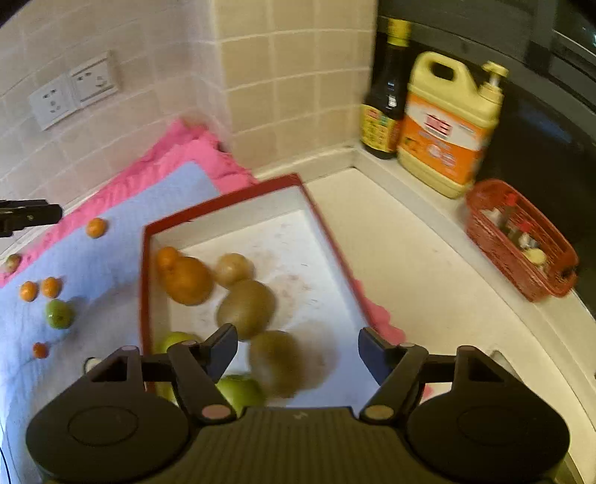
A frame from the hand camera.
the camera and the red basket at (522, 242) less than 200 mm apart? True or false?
false
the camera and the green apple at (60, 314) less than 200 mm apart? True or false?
false
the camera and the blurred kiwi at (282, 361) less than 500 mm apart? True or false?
true
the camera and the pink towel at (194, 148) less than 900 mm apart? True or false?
true
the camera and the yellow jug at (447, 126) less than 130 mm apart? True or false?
false
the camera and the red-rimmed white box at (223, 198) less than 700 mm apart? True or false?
true
